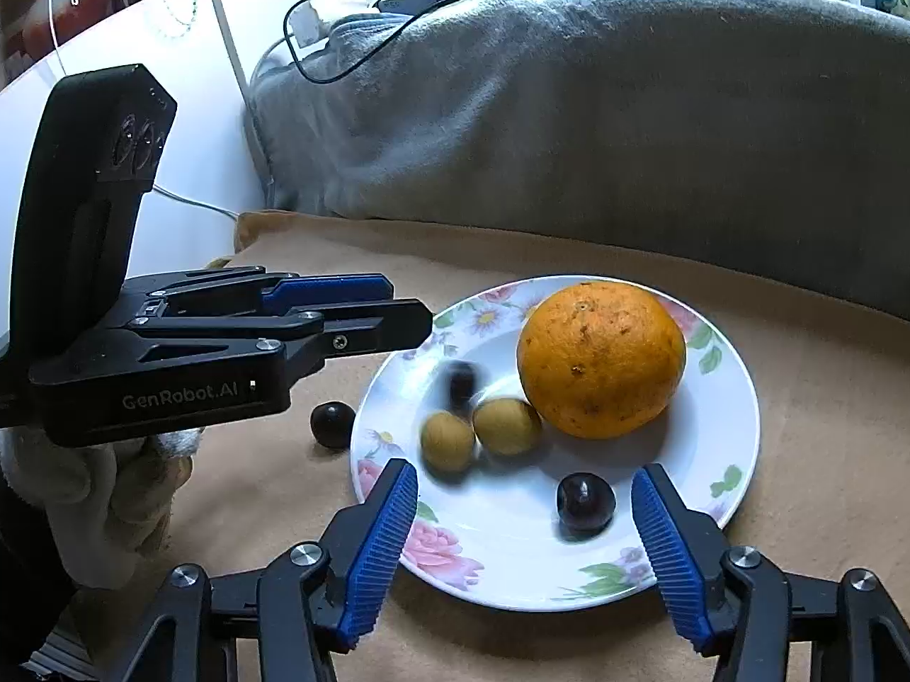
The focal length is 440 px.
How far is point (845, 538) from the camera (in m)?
0.133
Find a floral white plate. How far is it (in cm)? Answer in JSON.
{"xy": [488, 539], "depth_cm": 16.0}
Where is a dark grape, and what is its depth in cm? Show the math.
Position in the image: (586, 501)
Endpoints: (556, 503), (615, 503)
Apparent size = 615 − 556 = 59 px
Actual size ≈ 2.2 cm
Depth = focal length × actual size / apparent size = 440 × 2.2 / 59 = 16.4 cm
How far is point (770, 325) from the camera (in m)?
0.215
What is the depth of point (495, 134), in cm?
24.8
